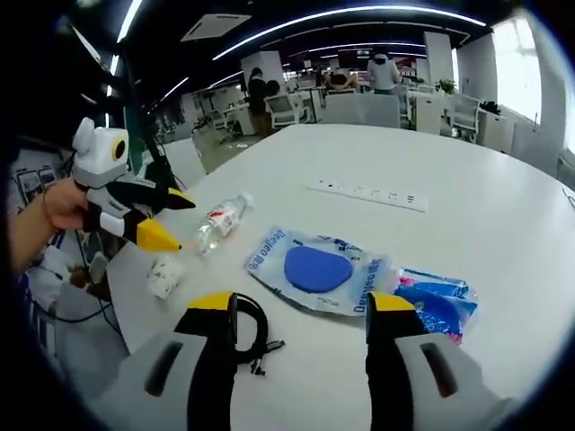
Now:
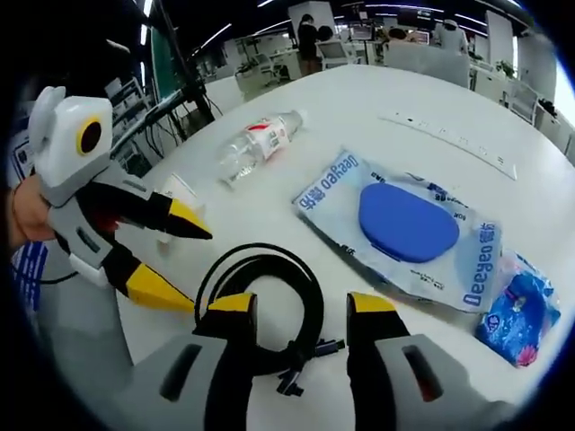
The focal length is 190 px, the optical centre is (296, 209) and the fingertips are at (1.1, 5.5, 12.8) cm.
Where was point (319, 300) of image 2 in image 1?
[265, 320]
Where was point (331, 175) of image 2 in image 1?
[266, 246]
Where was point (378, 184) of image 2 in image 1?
[298, 247]
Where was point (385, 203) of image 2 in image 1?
[302, 259]
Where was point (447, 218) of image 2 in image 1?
[344, 262]
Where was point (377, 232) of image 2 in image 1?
[296, 278]
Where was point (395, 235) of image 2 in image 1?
[308, 278]
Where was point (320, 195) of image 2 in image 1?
[261, 260]
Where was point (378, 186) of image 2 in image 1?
[297, 248]
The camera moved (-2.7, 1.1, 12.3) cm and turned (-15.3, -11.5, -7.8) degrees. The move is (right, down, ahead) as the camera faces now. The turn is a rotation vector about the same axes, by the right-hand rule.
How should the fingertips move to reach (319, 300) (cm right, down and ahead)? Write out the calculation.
Match in image 1: (265, 320)
Lens distortion: too large to triangulate
Estimated depth ≈ 12.9 cm
Right of the camera ≈ 1.7 cm
Down from the camera ≈ 6.7 cm
Offset = (right, down, depth) - fingertips = (1.7, 6.7, 12.9) - (1.1, 5.5, 12.8) = (0.6, 1.2, 0.1) cm
Between the fingers? maybe
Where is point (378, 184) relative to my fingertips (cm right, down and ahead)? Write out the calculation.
Match in image 1: (298, 247)
Lens distortion: too large to triangulate
Estimated depth ≈ 19.0 cm
Right of the camera ≈ 8.8 cm
Down from the camera ≈ -2.7 cm
Offset = (right, down, depth) - fingertips = (8.8, -2.7, 19.0) - (1.1, 5.5, 12.8) = (7.7, -8.2, 6.2) cm
Between the fingers? no
